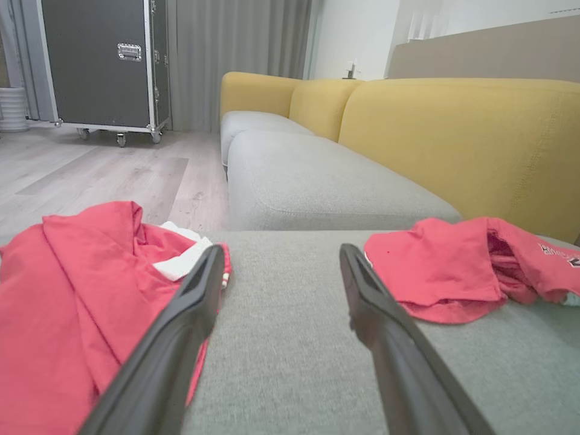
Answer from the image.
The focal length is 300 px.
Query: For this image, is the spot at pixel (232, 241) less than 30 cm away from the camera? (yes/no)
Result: no
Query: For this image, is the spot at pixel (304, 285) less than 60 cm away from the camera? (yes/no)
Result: yes
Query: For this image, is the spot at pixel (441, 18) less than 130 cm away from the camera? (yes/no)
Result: no
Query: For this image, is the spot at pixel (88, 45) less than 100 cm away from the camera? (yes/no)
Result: no
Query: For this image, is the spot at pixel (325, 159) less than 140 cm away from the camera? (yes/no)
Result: yes
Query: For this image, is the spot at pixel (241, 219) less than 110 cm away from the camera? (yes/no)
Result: yes
